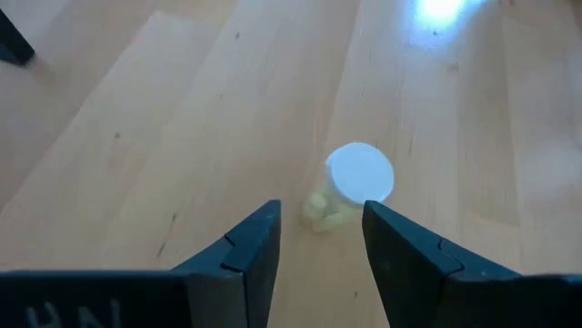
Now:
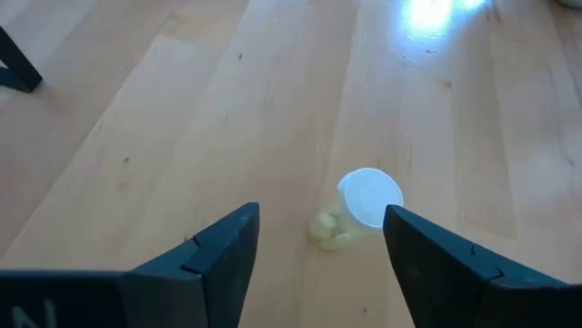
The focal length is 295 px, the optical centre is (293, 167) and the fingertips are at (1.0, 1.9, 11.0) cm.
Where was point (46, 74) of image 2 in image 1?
[39, 48]
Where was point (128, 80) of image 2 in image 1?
[123, 56]
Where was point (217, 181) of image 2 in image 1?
[208, 161]
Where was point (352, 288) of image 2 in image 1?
[343, 271]
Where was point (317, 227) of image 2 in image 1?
[309, 208]
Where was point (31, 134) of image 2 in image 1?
[22, 107]
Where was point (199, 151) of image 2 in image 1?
[191, 129]
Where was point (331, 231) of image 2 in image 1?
[322, 212]
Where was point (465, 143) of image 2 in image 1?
[469, 128]
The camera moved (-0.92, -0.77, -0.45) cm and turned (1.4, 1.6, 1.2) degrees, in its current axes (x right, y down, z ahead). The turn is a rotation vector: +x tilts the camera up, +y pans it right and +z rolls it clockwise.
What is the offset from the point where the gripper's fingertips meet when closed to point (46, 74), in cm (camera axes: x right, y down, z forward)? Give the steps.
In image 1: (39, 48)
Lens distortion: small
Without the rotation = (39, 48) rotated by (-1.4, -1.6, -1.2) degrees = (24, 59)
Shift in x = 24 − 46 = -22 px
Pixels from centre = 24 − 293 = -269 px
Depth = (focal length × move right − pixels from centre × move ahead) ÷ shift = (295 × (-0.92) − (-269) × (-0.45)) ÷ (-22) = (-271.4 − 121.05) ÷ (-22) = -392.45 ÷ (-22) = 17.8 cm
Right of the camera ≈ -15.1 cm
Down from the camera ≈ -5.7 cm
Offset = (right, down, depth) − fingertips = (-15.1, -5.7, 17.8) − (1.0, 1.9, 11.0) = (-16.1, -7.6, 6.8) cm
Between the fingers? no
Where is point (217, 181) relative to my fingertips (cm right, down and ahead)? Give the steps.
In image 1: (208, 161)
Lens distortion: small
Without the rotation = (208, 161) rotated by (-1.4, -1.6, -1.2) degrees = (199, 170)
Shift in x = 199 − 217 = -18 px
Pixels from centre = 199 − 293 = -94 px
Depth = (focal length × move right − pixels from centre × move ahead) ÷ shift = (295 × (-0.92) − (-94) × (-0.45)) ÷ (-18) = (-271.4 − 42.3) ÷ (-18) = -313.7 ÷ (-18) = 17.4 cm
Right of the camera = (x − centre x) × depth ÷ focal length = (217 − 293) × 17.4 ÷ 295 = -4.5 cm
Down from the camera = (y − centre y) × depth ÷ focal length = (181 − 167) × 17.4 ÷ 295 = 0.8 cm
Offset = (right, down, depth) − fingertips = (-4.5, 0.8, 17.4) − (1.0, 1.9, 11.0) = (-5.5, -1.1, 6.4) cm
Between the fingers? no
